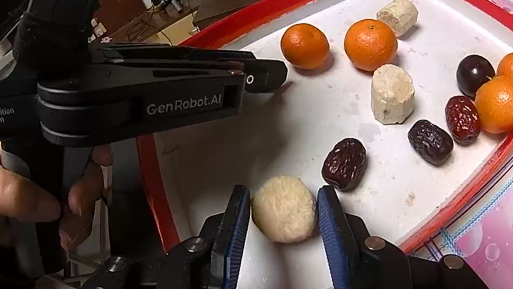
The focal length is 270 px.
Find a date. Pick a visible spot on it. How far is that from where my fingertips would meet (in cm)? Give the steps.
Where the fingertips would meet: pixel (283, 198), depth ~ 12.9 cm
Date: pixel (344, 163), depth ~ 13.0 cm
Forward = object depth - fingertip depth = 13.0 - 12.9 = 0.1 cm
Right of the fingertips ~ 3.1 cm
Down from the fingertips ~ -1.7 cm
Distance = sqrt(forward**2 + right**2 + down**2) = sqrt(0.1**2 + 3.1**2 + (-1.7)**2) = 3.5 cm
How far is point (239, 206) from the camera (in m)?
0.105
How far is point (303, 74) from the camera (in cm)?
19.4
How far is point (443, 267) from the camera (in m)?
0.064
